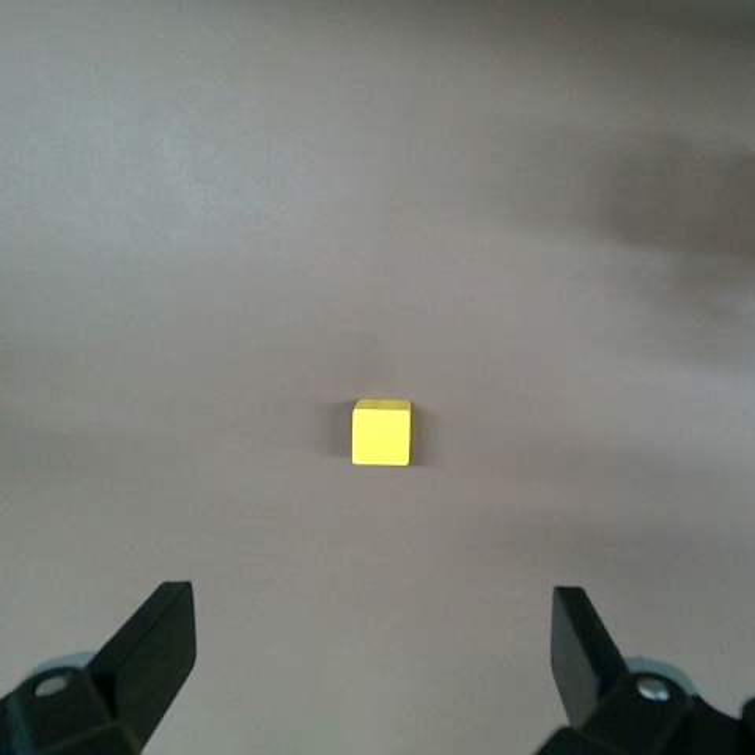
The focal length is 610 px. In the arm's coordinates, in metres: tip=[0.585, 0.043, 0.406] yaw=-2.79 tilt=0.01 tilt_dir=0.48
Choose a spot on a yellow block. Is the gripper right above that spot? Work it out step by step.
Yellow block: pixel (381, 420)
Going straight down, the gripper lands at: (408, 392)
Offset right in the picture ≈ -0.022 m
Offset up in the picture ≈ -0.017 m
Picture right, in the arm's axes = (cos(yaw), sin(yaw)) = (cos(-2.79), sin(-2.79)) = (-0.939, -0.344)
Picture up, in the arm's axes = (-sin(yaw), cos(yaw)) = (0.344, -0.939)
Move = offset right · picture right + offset up · picture up = -0.022 · (-0.939, -0.344) + (-0.017) · (0.344, -0.939) = (0.015, 0.024) m
Target = tip + move = (0.585, 0.043) + (0.015, 0.024) = (0.600, 0.067) m
Length of the move = √(0.015² + 0.024²) = 0.028 m
Lined up (within 0.02 m)? 0.028 ≥ 0.02, so no
